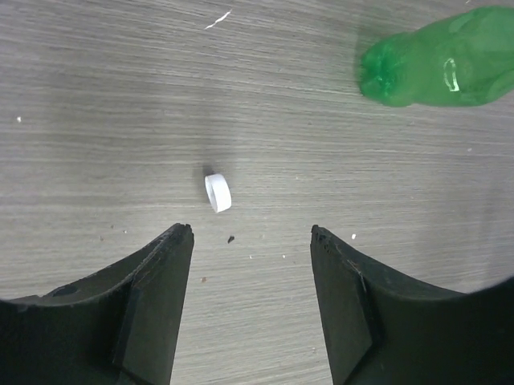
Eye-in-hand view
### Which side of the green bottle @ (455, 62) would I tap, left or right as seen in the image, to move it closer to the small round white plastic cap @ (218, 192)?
right

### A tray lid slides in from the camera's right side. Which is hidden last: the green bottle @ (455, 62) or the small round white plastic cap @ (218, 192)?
the small round white plastic cap

